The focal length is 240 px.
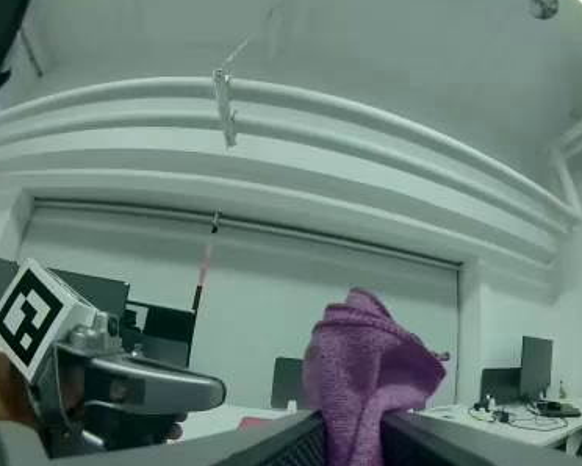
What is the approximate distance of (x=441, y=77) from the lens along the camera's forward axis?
61.79 inches

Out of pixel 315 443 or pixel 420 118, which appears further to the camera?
pixel 420 118

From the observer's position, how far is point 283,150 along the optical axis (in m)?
1.41

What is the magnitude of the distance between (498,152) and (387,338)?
261.1cm

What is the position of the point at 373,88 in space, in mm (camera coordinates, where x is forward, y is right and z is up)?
(1800, 594, 1215)

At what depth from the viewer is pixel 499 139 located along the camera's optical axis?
5.706ft

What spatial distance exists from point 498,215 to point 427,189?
2.142 ft

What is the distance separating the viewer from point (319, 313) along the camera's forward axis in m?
1.33

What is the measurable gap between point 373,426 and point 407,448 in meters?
0.02

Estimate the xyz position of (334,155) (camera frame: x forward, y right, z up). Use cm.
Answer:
(141.9, 23.9, 46.8)

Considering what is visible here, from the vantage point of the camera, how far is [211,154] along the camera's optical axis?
4.524 feet

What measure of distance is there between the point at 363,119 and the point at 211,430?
132.6 centimetres

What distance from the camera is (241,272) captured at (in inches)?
55.98

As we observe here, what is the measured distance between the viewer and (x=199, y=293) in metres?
1.36

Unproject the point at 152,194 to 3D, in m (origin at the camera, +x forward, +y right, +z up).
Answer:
(1.438, -0.830, 0.250)

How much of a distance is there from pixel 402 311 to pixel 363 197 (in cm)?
77.6

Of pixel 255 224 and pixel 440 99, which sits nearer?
pixel 255 224

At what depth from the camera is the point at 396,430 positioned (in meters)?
0.06

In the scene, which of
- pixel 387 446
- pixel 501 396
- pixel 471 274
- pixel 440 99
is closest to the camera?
pixel 387 446

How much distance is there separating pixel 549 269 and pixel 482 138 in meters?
1.41

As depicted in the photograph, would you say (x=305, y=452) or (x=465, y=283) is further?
(x=465, y=283)

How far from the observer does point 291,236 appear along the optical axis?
152.1 centimetres

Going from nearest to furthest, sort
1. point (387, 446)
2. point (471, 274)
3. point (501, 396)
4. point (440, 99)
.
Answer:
point (387, 446) < point (501, 396) < point (471, 274) < point (440, 99)
